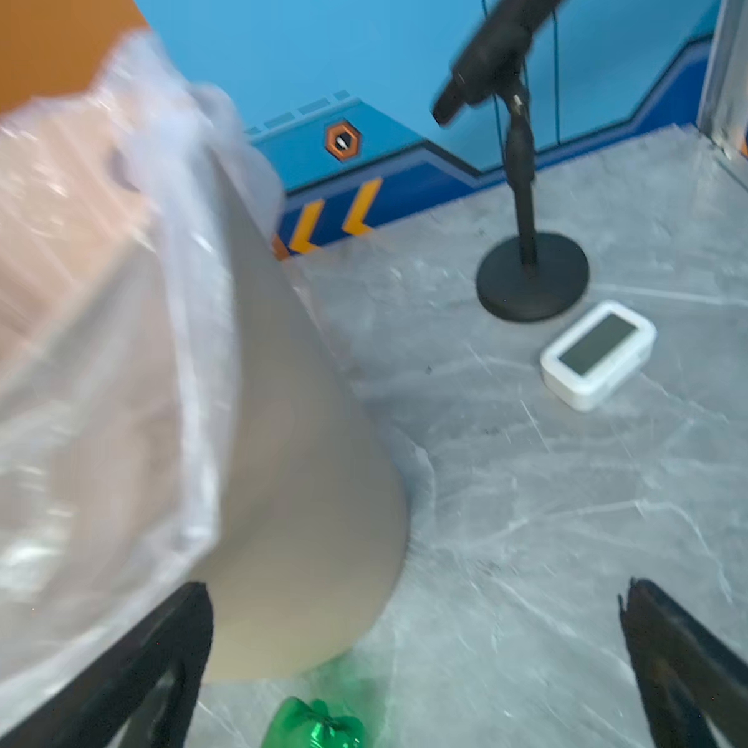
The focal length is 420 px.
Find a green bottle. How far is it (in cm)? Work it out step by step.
Position in the image: (303, 725)
Edges: (272, 722), (360, 722)
Size in pixels = 360 - 272 = 88 px
Actual size ≈ 5.3 cm
Depth = focal length * actual size / size in pixels = 420 * 5.3 / 88 = 25.3 cm
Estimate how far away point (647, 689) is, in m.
0.086
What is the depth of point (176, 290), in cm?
10.3
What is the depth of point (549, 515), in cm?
31.4
